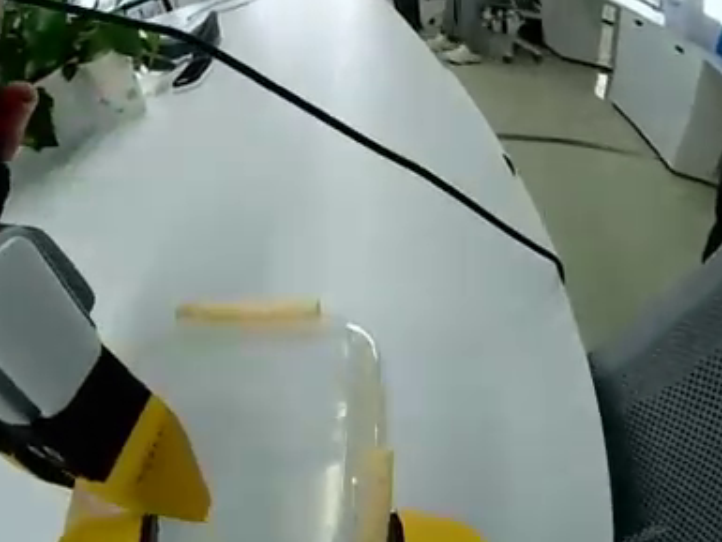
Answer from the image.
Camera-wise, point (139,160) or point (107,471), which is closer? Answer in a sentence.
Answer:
Between point (139,160) and point (107,471), the one that comes first in depth is point (107,471).
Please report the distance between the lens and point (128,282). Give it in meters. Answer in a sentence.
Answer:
The depth of point (128,282) is 0.285 meters.
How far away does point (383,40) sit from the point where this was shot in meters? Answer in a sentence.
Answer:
The distance from the camera to point (383,40) is 0.626 meters.
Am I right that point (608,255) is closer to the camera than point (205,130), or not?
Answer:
no
